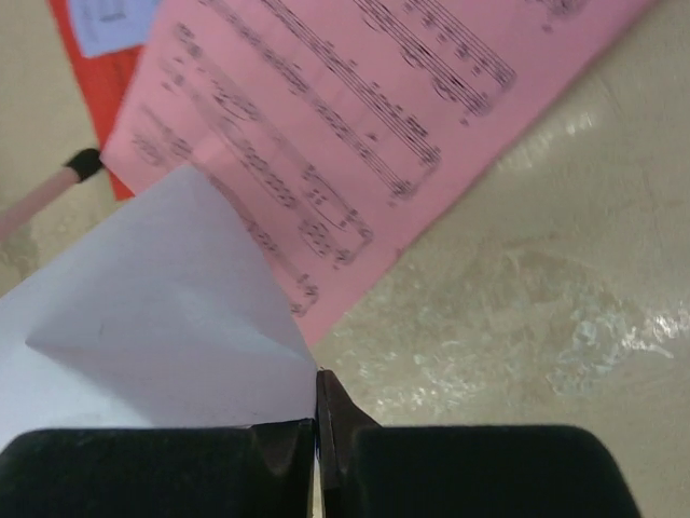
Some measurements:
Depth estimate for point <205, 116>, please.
0.288 m

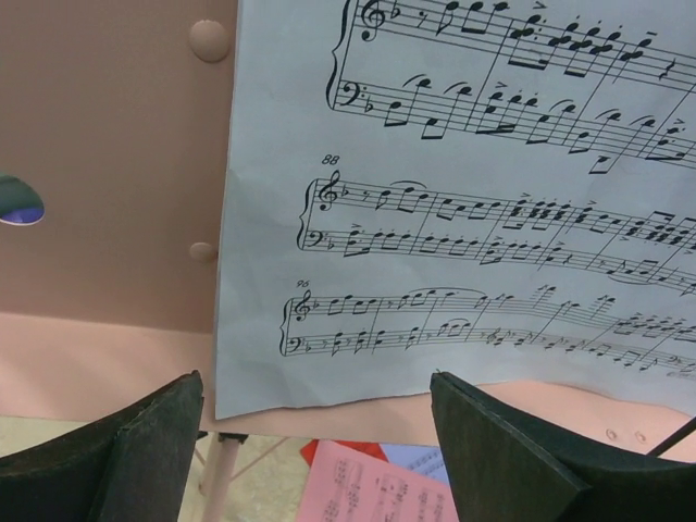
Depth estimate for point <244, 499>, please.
0.529 m

